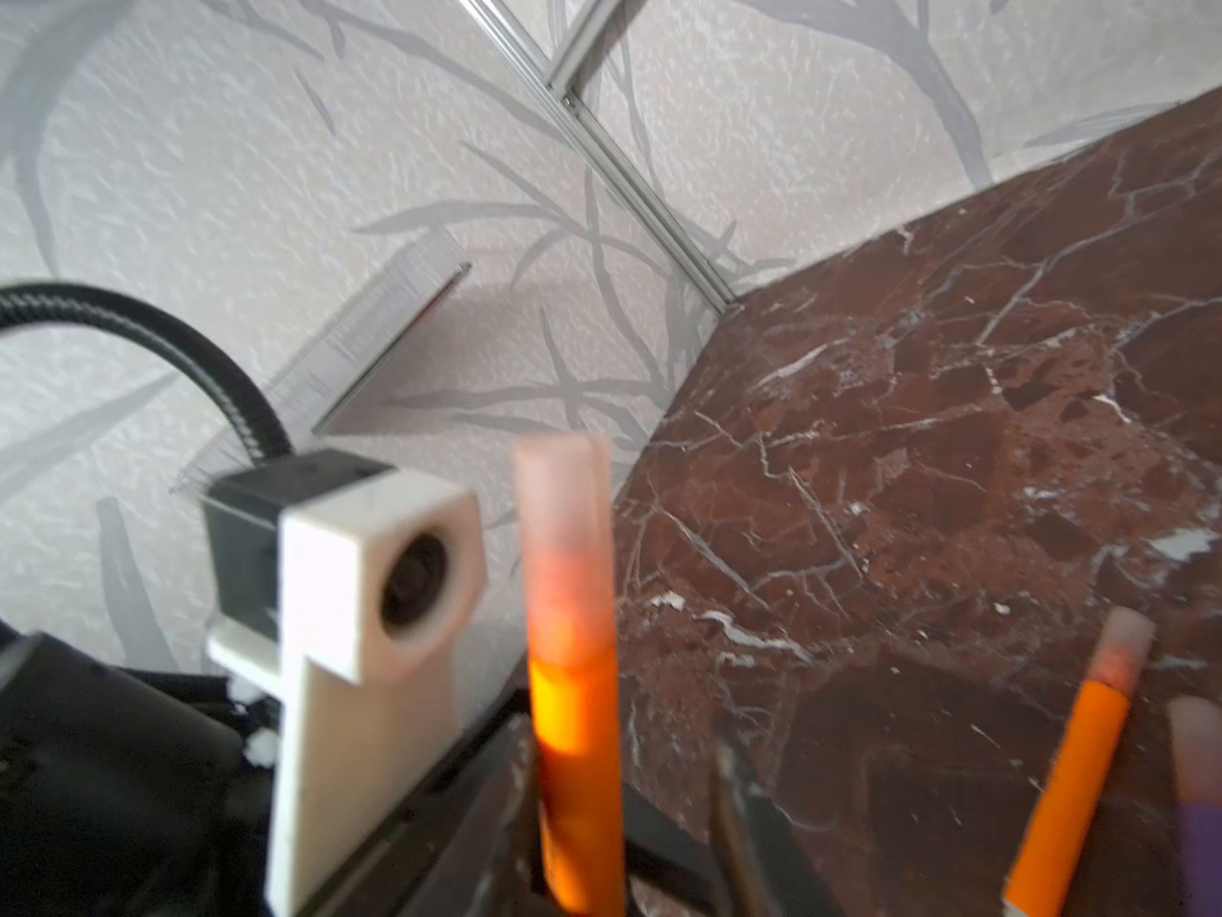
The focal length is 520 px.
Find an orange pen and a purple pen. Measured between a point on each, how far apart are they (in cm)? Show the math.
Orange pen: at (561, 463), depth ≈ 8.1 cm
Purple pen: at (1213, 832), depth ≈ 18.0 cm
Offset in the image plane ≈ 24.9 cm
Depth offset = 18.0 − 8.1 = 9.9 cm
Distance = √(offset in the image plane² + depth offset²) = √(24.9² + 9.9²) = 26.8 cm
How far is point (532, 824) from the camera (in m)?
0.088
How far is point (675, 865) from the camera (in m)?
0.106
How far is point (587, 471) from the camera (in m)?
0.082
